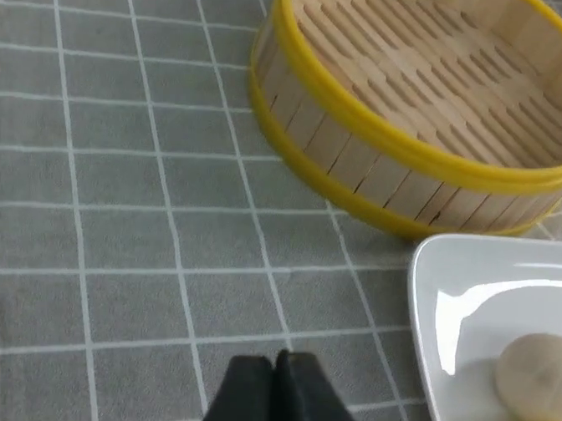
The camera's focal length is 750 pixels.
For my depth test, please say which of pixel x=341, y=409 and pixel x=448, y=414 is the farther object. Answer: My answer is pixel x=448, y=414.
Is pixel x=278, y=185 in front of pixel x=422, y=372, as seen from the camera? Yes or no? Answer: no
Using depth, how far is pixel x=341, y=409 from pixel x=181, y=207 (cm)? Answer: It comes to 30.8 cm.
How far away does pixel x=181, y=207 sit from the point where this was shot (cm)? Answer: 39.8 cm from the camera.
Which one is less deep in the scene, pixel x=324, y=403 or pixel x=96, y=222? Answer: Pixel x=324, y=403.
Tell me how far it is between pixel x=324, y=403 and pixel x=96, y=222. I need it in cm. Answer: Close to 29.3 cm.
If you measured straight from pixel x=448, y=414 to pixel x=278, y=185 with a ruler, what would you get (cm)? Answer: Just about 15.4 cm.
